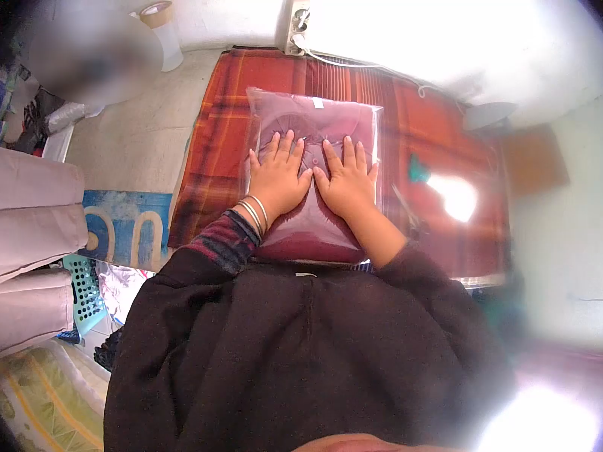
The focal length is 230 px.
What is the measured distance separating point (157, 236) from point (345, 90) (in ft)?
1.99

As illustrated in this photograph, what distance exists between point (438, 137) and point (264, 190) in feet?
1.76

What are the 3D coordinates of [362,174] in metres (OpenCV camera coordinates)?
(0.110, -0.093, 0.403)

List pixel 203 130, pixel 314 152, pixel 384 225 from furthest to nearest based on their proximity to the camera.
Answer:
pixel 203 130 → pixel 314 152 → pixel 384 225

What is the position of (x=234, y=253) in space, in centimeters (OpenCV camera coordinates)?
(-9.6, 3.9, 31.9)

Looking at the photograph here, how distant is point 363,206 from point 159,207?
17.46 inches

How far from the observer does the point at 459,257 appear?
529 mm

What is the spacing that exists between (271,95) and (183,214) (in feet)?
1.03

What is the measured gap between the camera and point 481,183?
548mm

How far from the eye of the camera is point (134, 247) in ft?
1.46

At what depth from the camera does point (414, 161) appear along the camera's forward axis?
1.770 ft

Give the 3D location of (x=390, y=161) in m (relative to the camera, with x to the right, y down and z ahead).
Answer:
(0.222, -0.165, 0.538)

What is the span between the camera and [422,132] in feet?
1.83

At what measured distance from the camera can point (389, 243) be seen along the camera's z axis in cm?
34.8

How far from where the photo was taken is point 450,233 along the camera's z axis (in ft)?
1.73

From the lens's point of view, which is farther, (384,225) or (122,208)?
(122,208)

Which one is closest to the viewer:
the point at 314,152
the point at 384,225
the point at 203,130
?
the point at 384,225

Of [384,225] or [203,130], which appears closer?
[384,225]

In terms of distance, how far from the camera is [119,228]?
445 millimetres

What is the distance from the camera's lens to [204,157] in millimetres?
479

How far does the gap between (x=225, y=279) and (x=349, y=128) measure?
0.35m

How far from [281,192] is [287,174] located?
39 millimetres
